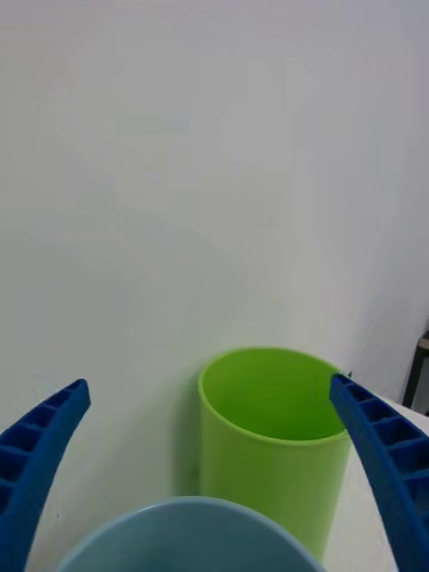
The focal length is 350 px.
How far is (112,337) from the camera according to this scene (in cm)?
30.1

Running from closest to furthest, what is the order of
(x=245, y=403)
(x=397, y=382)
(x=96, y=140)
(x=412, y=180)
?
(x=96, y=140), (x=245, y=403), (x=412, y=180), (x=397, y=382)

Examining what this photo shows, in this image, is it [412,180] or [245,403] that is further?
[412,180]

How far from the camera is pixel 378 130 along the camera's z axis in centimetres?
53.9

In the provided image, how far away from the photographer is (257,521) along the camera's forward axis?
8.59 inches

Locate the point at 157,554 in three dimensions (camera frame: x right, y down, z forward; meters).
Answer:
(-0.036, 0.171, 0.223)

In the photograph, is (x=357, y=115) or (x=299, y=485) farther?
(x=357, y=115)

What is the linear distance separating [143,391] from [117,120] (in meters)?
0.243

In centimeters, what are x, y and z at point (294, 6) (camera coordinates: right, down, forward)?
(8.0, -27.6, 34.1)

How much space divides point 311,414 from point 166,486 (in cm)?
19.5

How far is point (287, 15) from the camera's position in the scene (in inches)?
13.28

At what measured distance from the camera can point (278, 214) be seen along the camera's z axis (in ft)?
1.371

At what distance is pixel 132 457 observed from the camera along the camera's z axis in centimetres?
36.1

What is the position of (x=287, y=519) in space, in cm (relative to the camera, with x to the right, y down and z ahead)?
(6.8, 21.2, 31.7)

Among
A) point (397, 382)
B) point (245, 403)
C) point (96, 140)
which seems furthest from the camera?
point (397, 382)

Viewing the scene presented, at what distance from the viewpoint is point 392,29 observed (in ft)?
1.585

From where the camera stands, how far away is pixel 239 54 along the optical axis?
12.26 inches

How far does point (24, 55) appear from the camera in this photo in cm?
20.2

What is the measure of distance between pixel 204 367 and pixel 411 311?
0.804 metres

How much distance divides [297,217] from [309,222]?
0.110ft

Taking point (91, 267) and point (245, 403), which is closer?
point (91, 267)

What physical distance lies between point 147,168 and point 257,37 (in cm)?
16.9

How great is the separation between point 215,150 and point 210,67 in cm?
6.6
